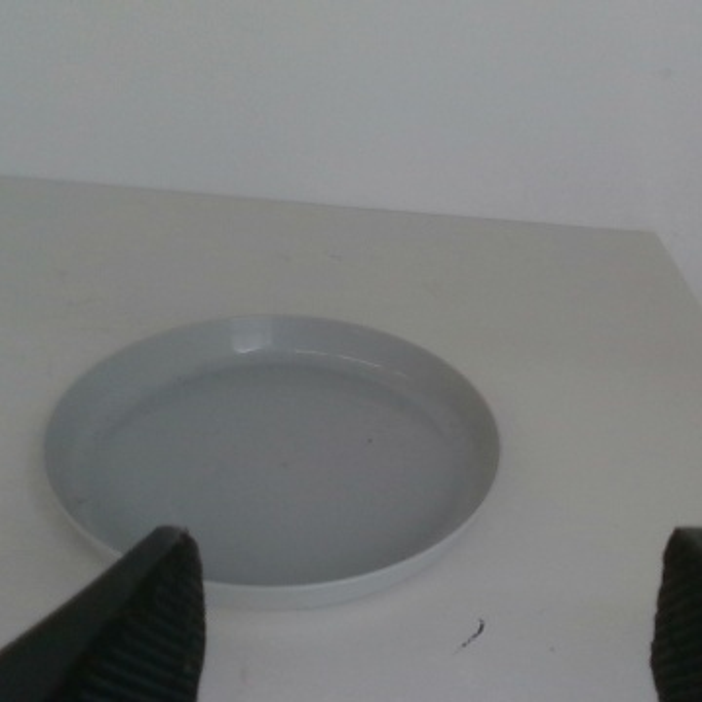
The arm's lateral step to align the jaws with the grey bowl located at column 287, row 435 is 2 inches to the left.
The approach-axis offset between the TCP and the grey bowl is 10 inches.
